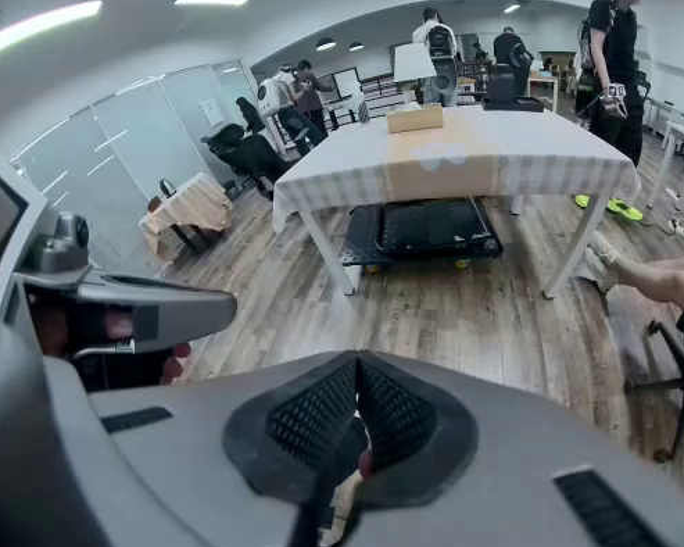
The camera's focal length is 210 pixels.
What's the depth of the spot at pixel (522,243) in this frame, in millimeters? 1038 mm
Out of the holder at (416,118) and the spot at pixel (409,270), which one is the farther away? the spot at pixel (409,270)
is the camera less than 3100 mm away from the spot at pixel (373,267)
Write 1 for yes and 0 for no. 1
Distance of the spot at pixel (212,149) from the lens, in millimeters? 1322 mm
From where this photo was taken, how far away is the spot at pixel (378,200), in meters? 0.657 m
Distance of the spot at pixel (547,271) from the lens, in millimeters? 874 mm
